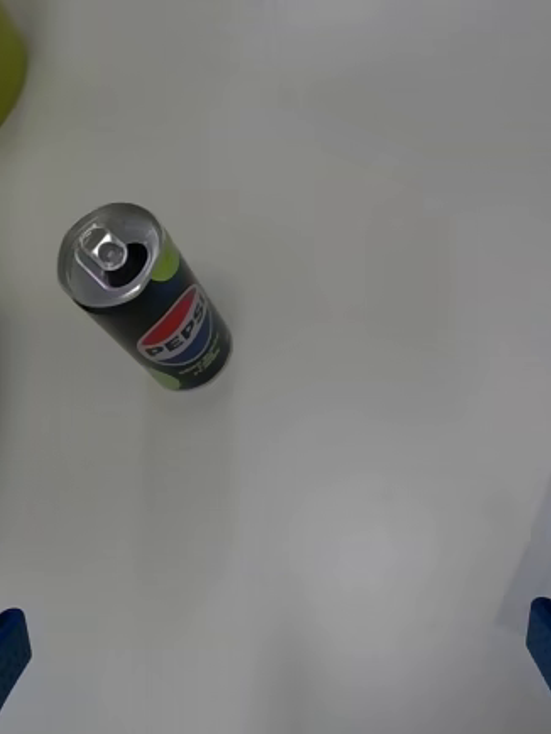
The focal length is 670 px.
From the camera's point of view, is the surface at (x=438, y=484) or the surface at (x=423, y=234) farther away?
The surface at (x=423, y=234).
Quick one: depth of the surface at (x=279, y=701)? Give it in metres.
0.308 m.
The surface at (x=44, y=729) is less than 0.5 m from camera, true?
Yes.
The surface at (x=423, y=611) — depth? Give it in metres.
0.310 m.
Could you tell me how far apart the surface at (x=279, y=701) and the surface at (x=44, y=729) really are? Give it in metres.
0.126 m.
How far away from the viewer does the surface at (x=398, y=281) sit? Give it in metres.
0.381 m.
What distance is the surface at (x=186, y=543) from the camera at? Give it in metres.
0.349 m.
